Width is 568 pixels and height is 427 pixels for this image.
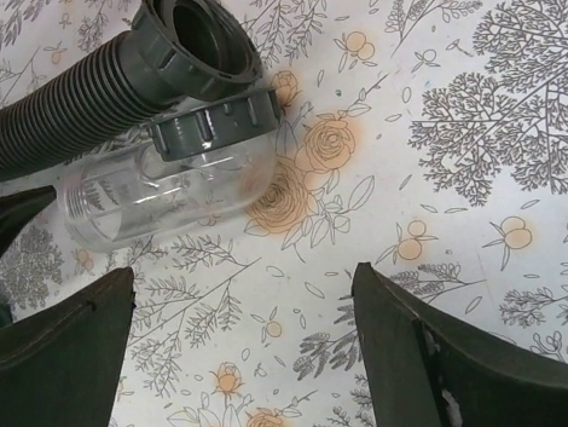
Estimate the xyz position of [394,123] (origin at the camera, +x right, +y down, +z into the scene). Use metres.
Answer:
(0.054, -0.044, 0.238)

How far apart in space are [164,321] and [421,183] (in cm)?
17.9

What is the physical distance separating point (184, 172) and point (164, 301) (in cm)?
10.8

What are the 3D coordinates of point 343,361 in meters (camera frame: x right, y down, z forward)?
(0.032, 0.080, 0.258)

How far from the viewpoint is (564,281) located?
0.216 m

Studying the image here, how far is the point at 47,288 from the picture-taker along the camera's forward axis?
341 mm

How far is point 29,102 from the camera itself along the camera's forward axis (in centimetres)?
25.9

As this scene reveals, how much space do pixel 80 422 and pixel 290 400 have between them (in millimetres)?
188

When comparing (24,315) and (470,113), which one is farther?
(24,315)

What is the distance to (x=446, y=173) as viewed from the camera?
0.756 feet

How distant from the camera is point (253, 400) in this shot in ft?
0.923

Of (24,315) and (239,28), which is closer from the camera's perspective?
(239,28)

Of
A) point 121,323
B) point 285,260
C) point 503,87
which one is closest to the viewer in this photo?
point 121,323

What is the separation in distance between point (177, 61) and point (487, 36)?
0.457 ft

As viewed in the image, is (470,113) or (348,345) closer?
(470,113)

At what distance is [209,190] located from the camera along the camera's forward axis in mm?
238

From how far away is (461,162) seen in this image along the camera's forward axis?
0.748 ft

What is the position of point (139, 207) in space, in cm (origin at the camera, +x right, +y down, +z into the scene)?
(-7.6, -0.3, 24.6)

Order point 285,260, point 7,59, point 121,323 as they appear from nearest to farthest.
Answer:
point 121,323
point 285,260
point 7,59

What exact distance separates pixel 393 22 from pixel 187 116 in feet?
0.363

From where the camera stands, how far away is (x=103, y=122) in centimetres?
24.5

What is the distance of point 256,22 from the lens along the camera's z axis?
26.0 centimetres

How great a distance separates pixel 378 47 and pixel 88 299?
7.38 inches
